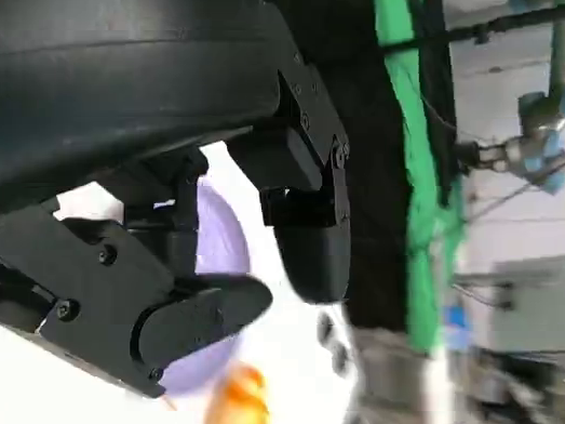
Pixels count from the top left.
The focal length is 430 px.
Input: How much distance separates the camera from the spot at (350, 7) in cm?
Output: 86.2 cm
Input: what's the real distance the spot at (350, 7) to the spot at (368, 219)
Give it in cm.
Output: 43.3 cm
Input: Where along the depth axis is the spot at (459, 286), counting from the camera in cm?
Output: 125.8 cm
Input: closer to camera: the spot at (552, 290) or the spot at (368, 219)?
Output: The spot at (368, 219)
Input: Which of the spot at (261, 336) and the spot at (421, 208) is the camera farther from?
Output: The spot at (421, 208)
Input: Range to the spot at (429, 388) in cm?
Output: 89.3 cm
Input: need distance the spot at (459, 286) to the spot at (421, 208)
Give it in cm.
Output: 46.9 cm
